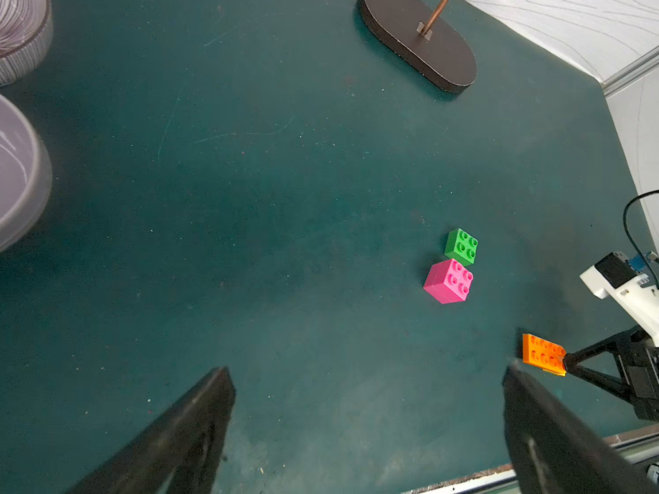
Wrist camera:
**Question:** Which way, right or left, should you tell someone standing behind the camera and facing the same way to turn so the pink brick located at x=449, y=280 is straight ahead?
**Answer:** Right

**Question:** If this photo were cropped to just its left half, would most of the pink brick located at x=449, y=280 survive the crop?
**Answer:** No

